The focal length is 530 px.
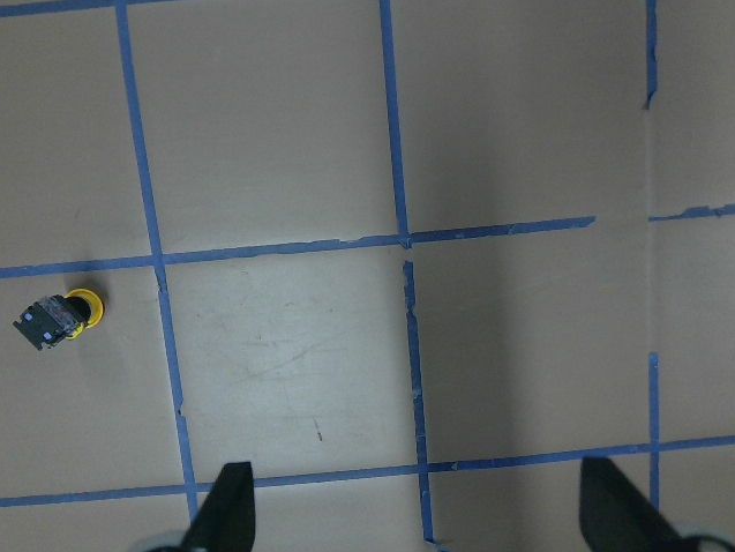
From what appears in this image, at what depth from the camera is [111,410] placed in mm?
540

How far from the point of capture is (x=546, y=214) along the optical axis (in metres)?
0.514

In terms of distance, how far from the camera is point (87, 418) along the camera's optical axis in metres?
0.541

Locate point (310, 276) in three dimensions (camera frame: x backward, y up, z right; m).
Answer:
(-0.521, -0.001, -0.055)

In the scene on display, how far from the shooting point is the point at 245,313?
526 millimetres

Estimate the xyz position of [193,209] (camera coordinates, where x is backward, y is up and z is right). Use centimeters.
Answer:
(-51.1, 6.3, -16.6)

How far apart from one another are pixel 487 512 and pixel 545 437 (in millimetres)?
101

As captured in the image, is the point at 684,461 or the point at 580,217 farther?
the point at 684,461

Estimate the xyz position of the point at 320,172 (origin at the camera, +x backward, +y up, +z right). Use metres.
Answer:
(-0.507, 0.098, -0.045)

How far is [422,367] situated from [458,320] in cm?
6.0

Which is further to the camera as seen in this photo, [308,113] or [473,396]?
[473,396]

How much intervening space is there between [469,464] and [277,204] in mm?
327

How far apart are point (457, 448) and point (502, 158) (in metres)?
0.293

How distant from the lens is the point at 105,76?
492mm

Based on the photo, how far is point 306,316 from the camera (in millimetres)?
527

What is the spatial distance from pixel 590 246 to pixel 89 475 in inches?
21.84

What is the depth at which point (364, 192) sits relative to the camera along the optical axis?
0.510 metres

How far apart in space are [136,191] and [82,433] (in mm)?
253

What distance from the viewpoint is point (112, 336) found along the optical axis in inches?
20.83

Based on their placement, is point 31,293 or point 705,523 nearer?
point 31,293

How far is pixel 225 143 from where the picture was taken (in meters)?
0.502
